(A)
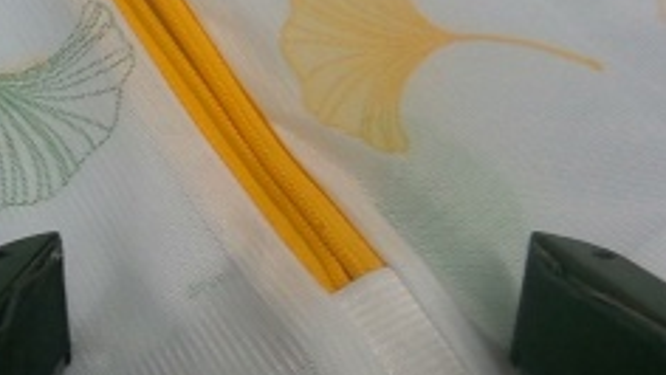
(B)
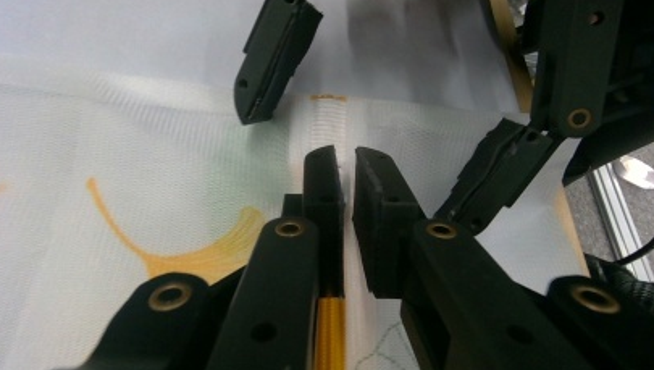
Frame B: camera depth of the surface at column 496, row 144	10.4 centimeters
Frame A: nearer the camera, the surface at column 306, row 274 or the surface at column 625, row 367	the surface at column 625, row 367
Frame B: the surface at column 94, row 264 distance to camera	9.1 centimeters
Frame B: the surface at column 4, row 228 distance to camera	9.0 centimeters
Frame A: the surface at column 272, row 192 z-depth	11.1 centimeters
